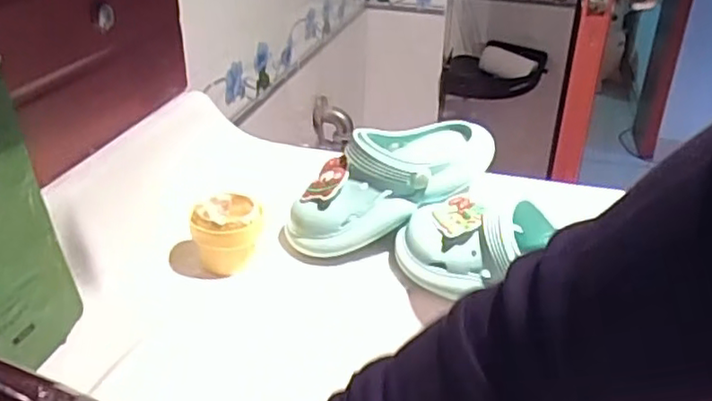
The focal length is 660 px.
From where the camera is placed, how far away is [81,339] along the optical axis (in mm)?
479

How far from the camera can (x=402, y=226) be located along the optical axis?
575 mm

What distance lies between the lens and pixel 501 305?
10.84 inches

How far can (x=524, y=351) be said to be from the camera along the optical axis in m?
0.258

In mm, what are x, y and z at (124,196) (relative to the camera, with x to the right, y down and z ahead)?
(-186, -3, 536)

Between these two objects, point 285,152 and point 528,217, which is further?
point 285,152

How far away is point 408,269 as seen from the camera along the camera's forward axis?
549mm

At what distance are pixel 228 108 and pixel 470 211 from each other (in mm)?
405

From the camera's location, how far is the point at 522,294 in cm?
26.9

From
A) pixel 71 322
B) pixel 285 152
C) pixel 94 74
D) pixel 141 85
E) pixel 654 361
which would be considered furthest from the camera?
pixel 285 152

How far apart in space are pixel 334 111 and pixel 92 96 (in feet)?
2.426

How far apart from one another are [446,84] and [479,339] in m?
1.391

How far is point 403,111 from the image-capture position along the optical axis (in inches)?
64.35

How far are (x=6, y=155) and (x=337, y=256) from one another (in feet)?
0.861

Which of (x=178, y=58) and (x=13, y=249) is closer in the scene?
(x=13, y=249)

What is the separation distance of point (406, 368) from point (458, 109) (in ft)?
5.104

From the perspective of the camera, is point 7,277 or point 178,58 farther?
point 178,58

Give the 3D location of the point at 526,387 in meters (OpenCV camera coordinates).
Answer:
(0.068, 0.075, 0.262)

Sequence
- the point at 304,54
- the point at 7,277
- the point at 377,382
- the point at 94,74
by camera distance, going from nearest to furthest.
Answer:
the point at 377,382 < the point at 7,277 < the point at 94,74 < the point at 304,54

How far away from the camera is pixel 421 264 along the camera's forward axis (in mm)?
534

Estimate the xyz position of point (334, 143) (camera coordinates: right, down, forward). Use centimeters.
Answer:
(-4.0, -11.0, 127.6)

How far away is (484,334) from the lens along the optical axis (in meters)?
0.273

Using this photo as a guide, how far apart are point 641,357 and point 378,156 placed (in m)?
0.340
